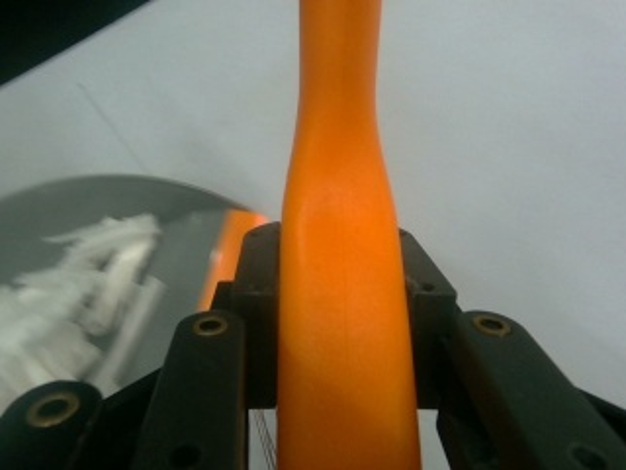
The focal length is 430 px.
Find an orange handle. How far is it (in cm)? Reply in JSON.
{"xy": [347, 371], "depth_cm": 6.8}
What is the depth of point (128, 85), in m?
0.27
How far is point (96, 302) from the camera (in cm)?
18.3
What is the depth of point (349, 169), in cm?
8.5
